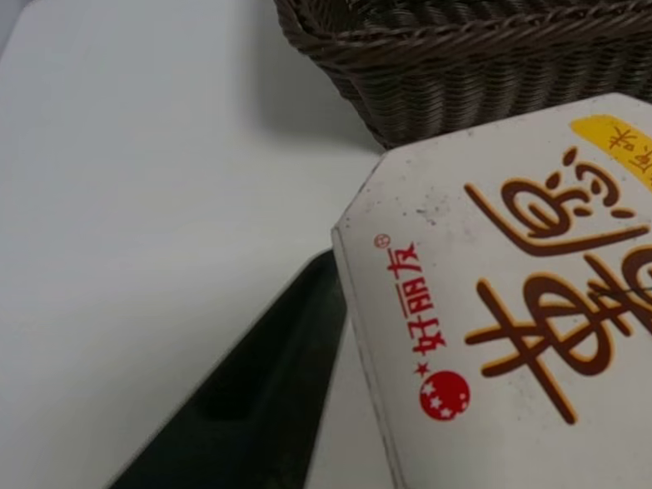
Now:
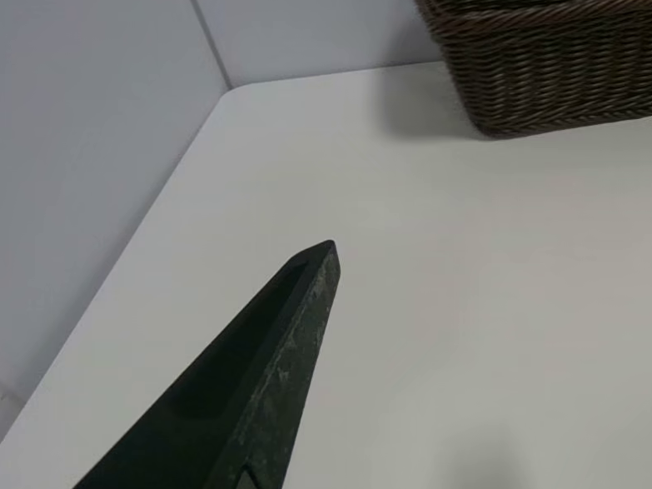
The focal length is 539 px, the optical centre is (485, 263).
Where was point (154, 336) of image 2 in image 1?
out of view
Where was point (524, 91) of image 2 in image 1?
[433, 115]
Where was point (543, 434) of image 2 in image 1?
out of view
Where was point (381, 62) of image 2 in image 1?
out of view
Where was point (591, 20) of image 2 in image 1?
[526, 48]
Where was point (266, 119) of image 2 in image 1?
[93, 75]
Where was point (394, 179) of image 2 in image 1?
[262, 218]
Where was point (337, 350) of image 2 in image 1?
out of view
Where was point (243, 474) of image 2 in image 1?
on the gripper
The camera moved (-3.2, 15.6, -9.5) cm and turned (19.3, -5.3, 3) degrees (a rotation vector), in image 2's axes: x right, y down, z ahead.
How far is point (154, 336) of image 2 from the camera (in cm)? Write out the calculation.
Match in image 1: out of view, so can't triangulate
Estimated depth ≈ 32.0 cm
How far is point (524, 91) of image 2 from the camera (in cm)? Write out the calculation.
Match in image 1: (433, 115)
Lens distortion: small
Without the rotation = (433, 115) rotated by (-19.3, 5.3, -3) degrees = (482, 302)
Parallax in y = 302 - 91 = 211 px
Pixels from centre = 302 - 263 = 39 px
Depth = (focal length · move down - pixels from centre · move ahead) / parallax = (539 · 15.6 - 39 · (-9.5)) / 211 = (8408.4 - (-370.5)) / 211 = 8778.9 / 211 = 41.6 cm
